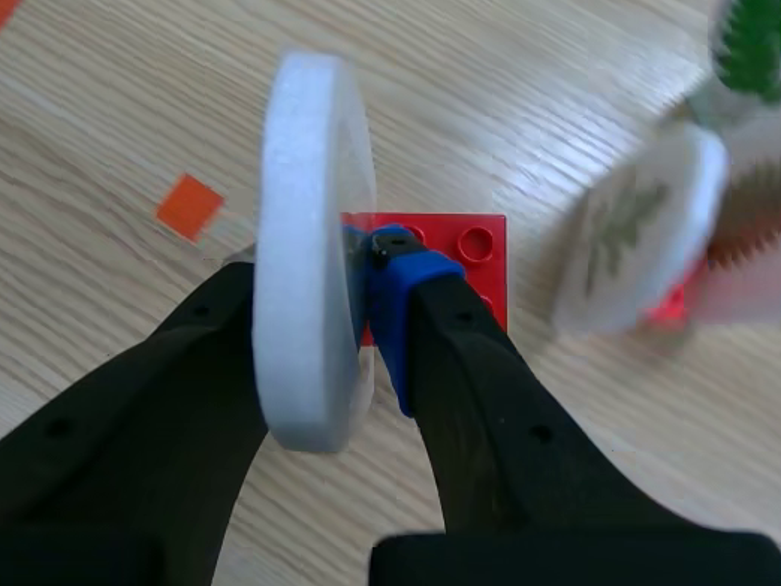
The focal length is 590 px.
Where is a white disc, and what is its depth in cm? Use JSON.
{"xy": [317, 180], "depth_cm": 8.1}
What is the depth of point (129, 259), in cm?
21.6
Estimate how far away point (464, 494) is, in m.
0.079
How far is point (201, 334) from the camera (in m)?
0.087
